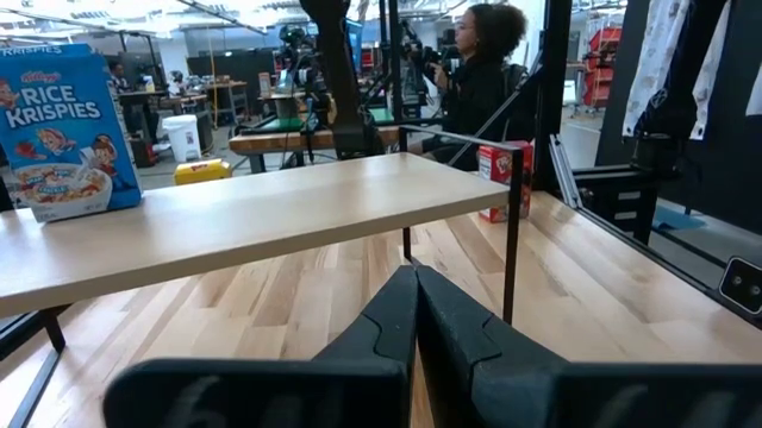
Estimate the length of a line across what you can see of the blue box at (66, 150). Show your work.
True span ≈ 12.7 cm
Edge pixels: (40, 47), (82, 214)
Span in pixels = √((82 − 40)² + (214 − 47)²) = 172 px
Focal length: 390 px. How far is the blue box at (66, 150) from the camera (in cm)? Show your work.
Depth = focal length × true span / span in pixels = 390 × 12.7 / 172 = 28.8 cm
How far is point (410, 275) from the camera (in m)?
0.097
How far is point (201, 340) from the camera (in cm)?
39.4
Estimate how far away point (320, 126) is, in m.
1.738
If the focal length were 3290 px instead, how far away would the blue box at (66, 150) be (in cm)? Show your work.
Depth = focal length × true span / span in pixels = 3290 × 12.7 / 172 = 242.9 cm
